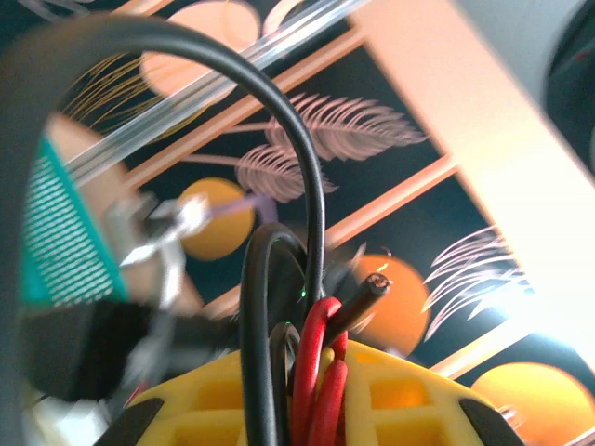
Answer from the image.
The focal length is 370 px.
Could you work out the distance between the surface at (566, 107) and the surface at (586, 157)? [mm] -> 311 mm.
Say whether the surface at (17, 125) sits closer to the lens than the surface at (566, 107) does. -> Yep.
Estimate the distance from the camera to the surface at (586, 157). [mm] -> 2084 mm.
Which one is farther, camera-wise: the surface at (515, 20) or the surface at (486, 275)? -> The surface at (515, 20).
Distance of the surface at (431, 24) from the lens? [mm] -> 796 mm.
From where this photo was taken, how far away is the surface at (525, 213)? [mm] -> 750 mm.
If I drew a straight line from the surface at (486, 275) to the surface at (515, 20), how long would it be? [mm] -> 1887 mm.
